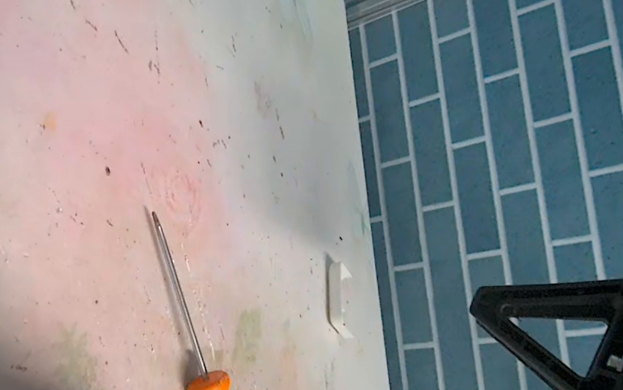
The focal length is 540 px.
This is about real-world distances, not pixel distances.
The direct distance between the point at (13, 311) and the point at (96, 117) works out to 9 cm.
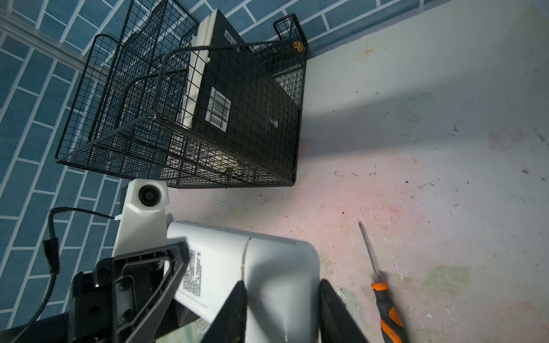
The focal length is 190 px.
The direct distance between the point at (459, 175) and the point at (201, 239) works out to 30 cm.
